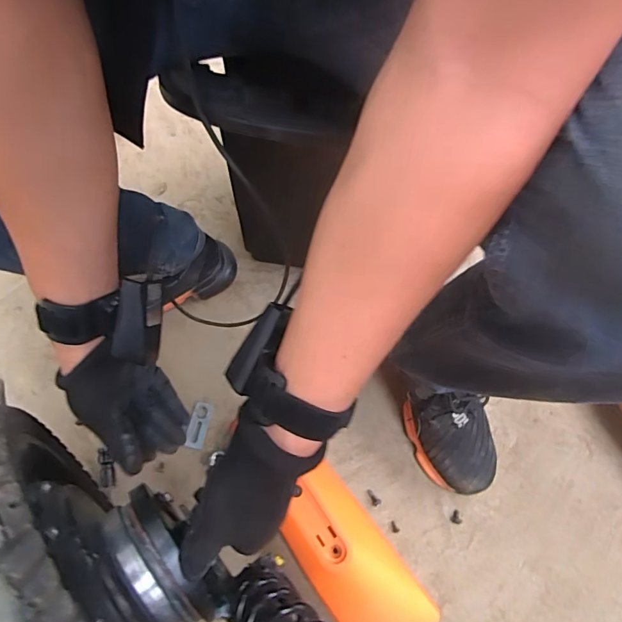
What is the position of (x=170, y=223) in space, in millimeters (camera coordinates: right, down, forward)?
(-171, -106, 530)

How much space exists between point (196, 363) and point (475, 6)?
548mm

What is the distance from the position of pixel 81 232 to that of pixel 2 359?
0.453 m

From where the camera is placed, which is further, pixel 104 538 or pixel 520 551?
pixel 520 551

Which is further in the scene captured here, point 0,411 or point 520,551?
point 520,551

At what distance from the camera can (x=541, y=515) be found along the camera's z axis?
1.917ft

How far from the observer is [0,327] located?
2.121 feet

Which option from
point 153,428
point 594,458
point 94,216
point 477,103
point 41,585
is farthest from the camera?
point 594,458

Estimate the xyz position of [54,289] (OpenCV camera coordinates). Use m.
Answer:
(-0.192, -0.016, 0.322)

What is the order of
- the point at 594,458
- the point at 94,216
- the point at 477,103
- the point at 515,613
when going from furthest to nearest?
1. the point at 594,458
2. the point at 515,613
3. the point at 94,216
4. the point at 477,103

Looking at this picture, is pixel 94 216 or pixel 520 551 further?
pixel 520 551

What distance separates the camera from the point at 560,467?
0.610 metres

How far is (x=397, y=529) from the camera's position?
1.860 feet

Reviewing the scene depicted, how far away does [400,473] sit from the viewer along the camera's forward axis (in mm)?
596

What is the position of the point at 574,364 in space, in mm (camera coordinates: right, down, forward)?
(123, 25, 212)

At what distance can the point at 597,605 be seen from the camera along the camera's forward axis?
0.548 meters

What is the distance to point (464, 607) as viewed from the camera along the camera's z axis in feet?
1.771

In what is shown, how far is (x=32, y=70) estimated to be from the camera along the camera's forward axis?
0.766 feet

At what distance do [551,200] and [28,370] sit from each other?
681mm

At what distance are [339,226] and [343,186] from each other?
0.021 meters

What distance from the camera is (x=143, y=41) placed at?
0.308 m

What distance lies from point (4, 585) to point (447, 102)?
0.294m

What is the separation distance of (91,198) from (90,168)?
2.1 centimetres
